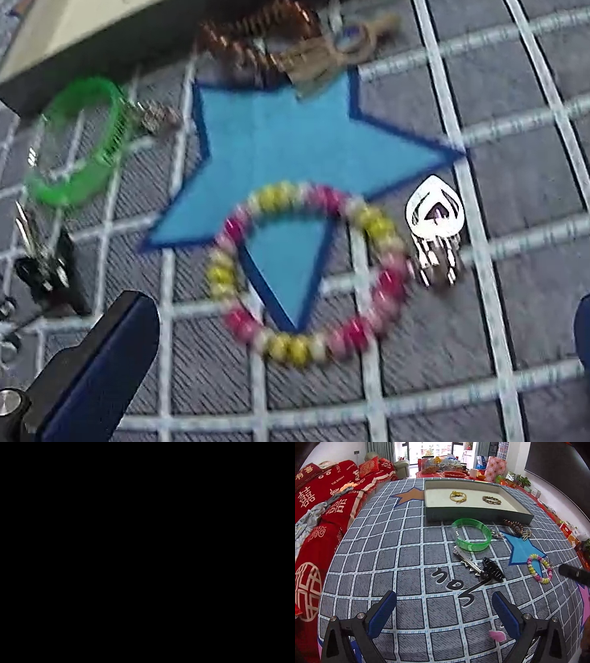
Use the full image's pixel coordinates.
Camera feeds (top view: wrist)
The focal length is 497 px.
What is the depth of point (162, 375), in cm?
15.9
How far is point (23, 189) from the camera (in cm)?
23.9
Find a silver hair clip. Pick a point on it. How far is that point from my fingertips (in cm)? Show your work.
Where the fingertips would meet: pixel (369, 291), depth ≈ 12.9 cm
Silver hair clip: pixel (435, 221), depth ≈ 15.7 cm
Forward = object depth − fingertip depth = 15.7 − 12.9 = 2.8 cm
Right of the fingertips ≈ 2.2 cm
Down from the fingertips ≈ -1.5 cm
Distance = √(forward² + right² + down²) = √(2.8² + 2.2² + (-1.5)²) = 3.9 cm
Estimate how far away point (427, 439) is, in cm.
12.6
